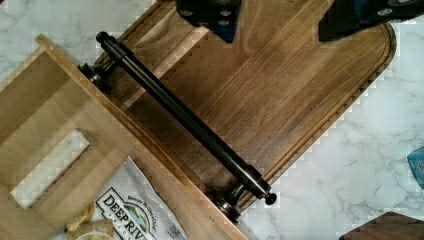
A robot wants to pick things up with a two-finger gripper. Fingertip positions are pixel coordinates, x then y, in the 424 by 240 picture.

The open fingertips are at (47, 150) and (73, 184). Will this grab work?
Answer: Yes

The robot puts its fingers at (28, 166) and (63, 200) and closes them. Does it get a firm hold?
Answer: Yes

